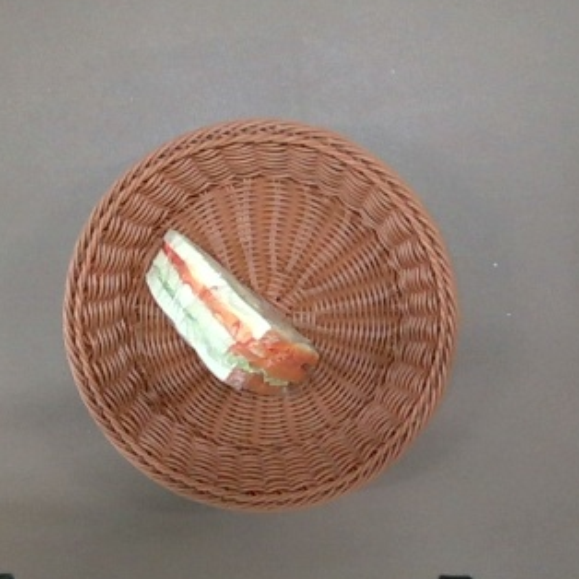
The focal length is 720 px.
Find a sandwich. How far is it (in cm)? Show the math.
Position in the image: (227, 314)
Edges: (193, 351), (248, 291)
Apparent span = sqrt((248 - 193)^2 + (351 - 291)^2) = 81 px
Real span ≈ 5.7 cm
Depth = focal length * real span / apparent span = 720 * 5.7 / 81 = 50.7 cm
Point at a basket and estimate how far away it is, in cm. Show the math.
Position in the image: (336, 218)
Edges: (63, 315), (456, 315)
Apparent span = 456 - 63 = 393 px
Real span ≈ 29.3 cm
Depth = focal length * real span / apparent span = 720 * 29.3 / 393 = 53.7 cm
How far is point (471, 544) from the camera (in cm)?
62.6
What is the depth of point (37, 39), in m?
0.551
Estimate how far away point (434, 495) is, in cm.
61.8
